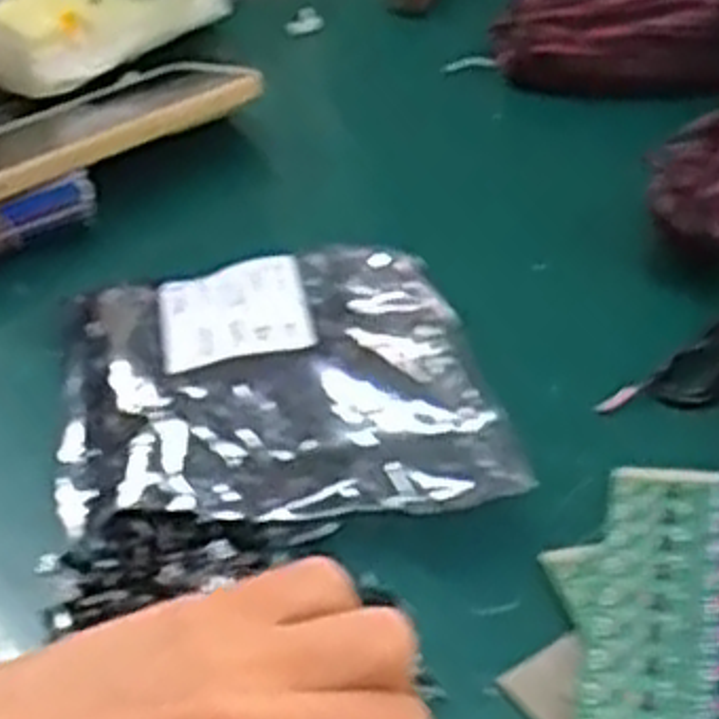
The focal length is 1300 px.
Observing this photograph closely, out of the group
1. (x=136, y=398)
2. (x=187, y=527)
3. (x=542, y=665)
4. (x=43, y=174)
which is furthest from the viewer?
(x=43, y=174)

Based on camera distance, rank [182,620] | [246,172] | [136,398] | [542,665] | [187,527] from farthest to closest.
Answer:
[246,172] → [136,398] → [187,527] → [542,665] → [182,620]

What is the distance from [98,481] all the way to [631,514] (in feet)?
0.553

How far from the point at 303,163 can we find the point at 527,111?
0.372ft

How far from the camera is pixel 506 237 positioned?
2.063 ft

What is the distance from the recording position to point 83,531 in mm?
417

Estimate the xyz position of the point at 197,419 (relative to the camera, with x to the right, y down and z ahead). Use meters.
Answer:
(-0.053, 0.020, 0.424)

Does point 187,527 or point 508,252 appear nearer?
point 187,527

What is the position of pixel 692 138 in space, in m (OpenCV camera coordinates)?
(0.132, -0.088, 0.522)

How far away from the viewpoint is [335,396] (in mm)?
438

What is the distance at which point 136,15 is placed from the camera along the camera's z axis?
65.3 centimetres

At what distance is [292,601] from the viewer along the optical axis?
0.998ft

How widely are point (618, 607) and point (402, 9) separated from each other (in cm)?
43.0

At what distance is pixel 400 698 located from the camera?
11.66 inches

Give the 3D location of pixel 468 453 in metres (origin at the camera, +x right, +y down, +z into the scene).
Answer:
(0.034, 0.030, 0.419)

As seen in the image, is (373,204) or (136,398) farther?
(373,204)

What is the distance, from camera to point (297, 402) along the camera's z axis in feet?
1.430

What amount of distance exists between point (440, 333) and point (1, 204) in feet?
0.649

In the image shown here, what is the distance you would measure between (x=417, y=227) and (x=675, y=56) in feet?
0.475

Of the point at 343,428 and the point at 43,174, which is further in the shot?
the point at 43,174

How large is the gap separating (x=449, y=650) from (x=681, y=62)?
1.142 feet

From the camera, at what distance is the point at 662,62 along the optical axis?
0.616m

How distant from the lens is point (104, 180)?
1.845 ft
